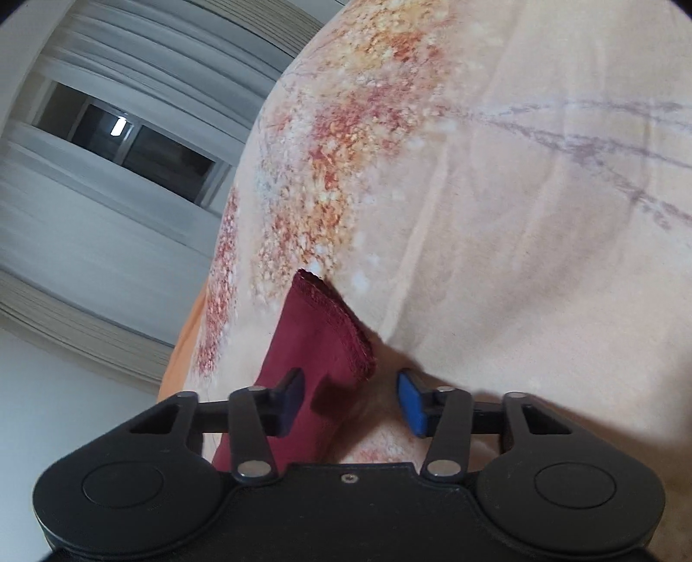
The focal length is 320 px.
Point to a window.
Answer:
(143, 147)

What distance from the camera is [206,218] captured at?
2060mm

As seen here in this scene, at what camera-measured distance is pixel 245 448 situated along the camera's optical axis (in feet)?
0.205

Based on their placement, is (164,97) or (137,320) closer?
(164,97)

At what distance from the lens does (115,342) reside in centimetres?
203.6

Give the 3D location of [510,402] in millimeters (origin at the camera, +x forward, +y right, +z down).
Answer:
(81, 46, 30)

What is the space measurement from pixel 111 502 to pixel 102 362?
2874 millimetres

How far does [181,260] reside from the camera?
2.115m

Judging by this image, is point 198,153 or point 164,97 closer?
point 164,97

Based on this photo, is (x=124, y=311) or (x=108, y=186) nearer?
(x=108, y=186)

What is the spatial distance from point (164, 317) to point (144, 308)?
0.613ft

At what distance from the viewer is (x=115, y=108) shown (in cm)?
139.4

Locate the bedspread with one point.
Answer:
(498,216)

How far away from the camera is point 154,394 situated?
2.280m

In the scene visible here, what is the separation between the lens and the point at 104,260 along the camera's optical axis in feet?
5.935

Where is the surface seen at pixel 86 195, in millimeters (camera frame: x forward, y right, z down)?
(1551, -1801, -700)

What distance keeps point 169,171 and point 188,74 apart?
0.679 metres

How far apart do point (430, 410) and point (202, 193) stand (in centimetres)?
229.4

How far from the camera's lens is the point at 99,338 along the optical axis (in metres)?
1.956
